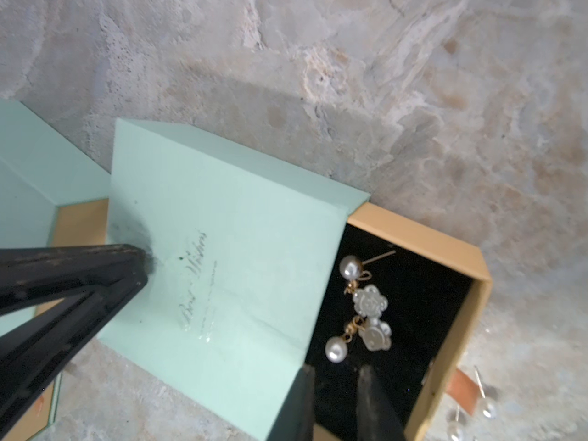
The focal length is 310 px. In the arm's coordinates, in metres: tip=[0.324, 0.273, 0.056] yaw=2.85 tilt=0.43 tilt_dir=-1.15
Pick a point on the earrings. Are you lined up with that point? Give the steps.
Earrings: at (366, 305)
Going straight down, the gripper lands at: (357, 348)
Offset right in the image ≈ 0.004 m
Offset up in the image ≈ 0.016 m
Image right, in the arm's axes = (cos(yaw), sin(yaw)) = (cos(2.85), sin(2.85)) = (-0.958, 0.287)
Image up, in the arm's axes = (-sin(yaw), cos(yaw)) = (-0.287, -0.958)
Move = offset right × image right + offset up × image up = 0.004 × (-0.958, 0.287) + 0.016 × (-0.287, -0.958) = (-0.008, -0.014) m
Goal = tip + move = (0.324, 0.273) + (-0.008, -0.014) = (0.316, 0.259) m
Distance to move = √((-0.008)² + (-0.014)²) = 0.016 m
Lined up (within 0.02 m)? 0.016 < 0.02, so yes
